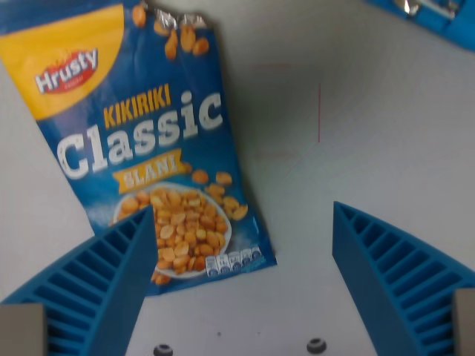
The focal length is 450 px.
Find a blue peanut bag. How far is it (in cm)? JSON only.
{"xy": [117, 79], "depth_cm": 29.9}
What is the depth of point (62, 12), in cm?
28.6
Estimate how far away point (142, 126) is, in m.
0.308
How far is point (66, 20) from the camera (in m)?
0.288
